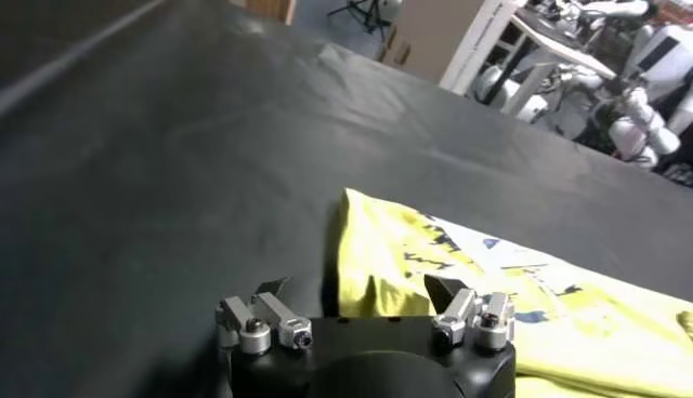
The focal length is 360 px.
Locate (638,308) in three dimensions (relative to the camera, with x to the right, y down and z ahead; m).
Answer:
(0.274, 0.102, 0.333)

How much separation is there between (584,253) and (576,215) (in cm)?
7.4

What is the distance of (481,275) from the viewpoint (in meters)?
0.290

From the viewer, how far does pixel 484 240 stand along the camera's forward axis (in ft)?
1.052

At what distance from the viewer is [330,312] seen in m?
0.251

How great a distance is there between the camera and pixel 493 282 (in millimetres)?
289

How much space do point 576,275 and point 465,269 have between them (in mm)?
130

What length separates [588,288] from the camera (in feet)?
1.076

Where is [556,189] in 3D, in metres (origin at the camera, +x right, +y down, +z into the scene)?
(0.269, -0.014, 0.457)

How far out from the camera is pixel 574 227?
1.325 feet

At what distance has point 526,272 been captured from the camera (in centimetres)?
31.2

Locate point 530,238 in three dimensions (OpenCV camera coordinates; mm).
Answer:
(181, 38, 353)

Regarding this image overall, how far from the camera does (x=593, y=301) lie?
32.0cm

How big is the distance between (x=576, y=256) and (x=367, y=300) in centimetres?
24.4

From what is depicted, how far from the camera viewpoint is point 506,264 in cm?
30.9
